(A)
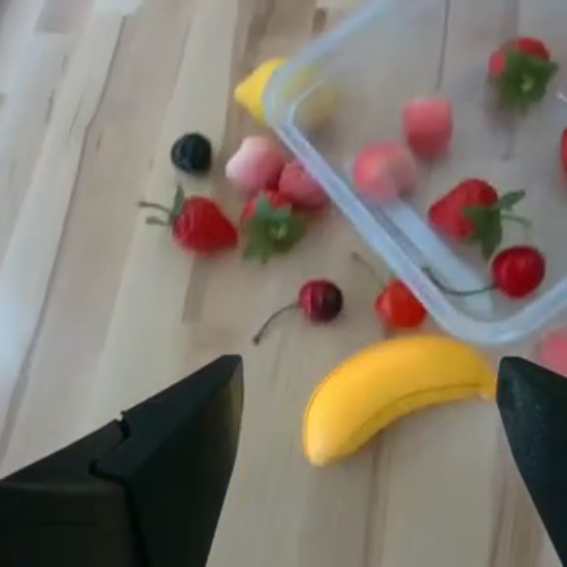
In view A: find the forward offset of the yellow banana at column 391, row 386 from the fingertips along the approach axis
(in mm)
104
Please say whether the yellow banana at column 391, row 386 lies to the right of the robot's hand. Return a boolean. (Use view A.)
true
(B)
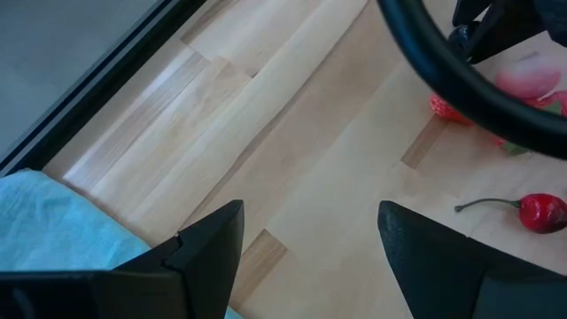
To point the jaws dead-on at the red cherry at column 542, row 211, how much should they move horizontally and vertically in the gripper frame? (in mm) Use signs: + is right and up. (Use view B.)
[135, -26]
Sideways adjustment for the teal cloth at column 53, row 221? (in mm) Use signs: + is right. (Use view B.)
-190
